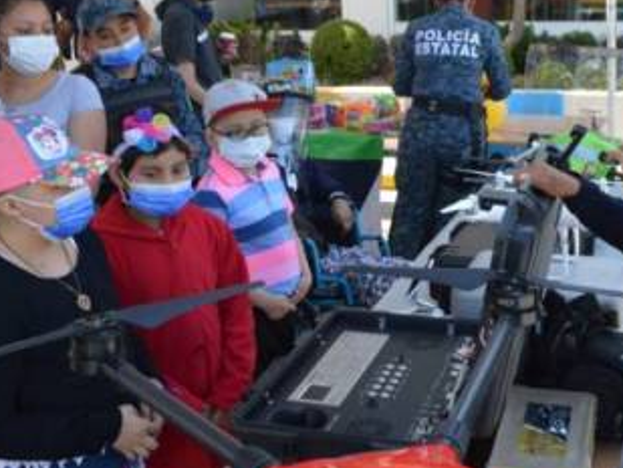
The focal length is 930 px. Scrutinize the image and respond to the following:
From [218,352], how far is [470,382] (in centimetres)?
159

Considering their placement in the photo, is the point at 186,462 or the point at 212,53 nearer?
the point at 186,462

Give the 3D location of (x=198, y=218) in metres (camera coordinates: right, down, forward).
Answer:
(-0.35, -0.05, 2.95)

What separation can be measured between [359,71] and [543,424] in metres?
9.44

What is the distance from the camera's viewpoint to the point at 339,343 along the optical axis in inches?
105

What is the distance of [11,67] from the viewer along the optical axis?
3879 millimetres

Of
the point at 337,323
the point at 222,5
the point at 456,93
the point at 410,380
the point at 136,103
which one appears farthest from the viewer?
the point at 222,5

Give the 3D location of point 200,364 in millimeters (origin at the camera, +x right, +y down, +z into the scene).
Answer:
(-331, 392, 2875)

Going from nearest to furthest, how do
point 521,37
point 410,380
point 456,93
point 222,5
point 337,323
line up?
point 410,380, point 337,323, point 456,93, point 521,37, point 222,5

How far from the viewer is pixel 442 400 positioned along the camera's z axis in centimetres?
222

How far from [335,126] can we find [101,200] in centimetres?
450

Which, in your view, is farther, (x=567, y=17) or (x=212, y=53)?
(x=567, y=17)

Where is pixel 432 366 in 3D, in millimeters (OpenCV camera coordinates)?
(319, 348, 2445)

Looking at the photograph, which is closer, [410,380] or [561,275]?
[410,380]

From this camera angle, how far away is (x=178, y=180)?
2779 mm

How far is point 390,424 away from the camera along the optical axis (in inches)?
84.3

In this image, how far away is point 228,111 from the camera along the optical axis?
11.6 feet

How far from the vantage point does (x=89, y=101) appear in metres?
3.82

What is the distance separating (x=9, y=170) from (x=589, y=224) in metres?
1.48

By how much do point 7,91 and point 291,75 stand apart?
9.35ft

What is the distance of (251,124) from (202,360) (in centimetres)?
105

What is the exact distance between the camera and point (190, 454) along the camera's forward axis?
2925 millimetres

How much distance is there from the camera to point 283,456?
2.16 metres
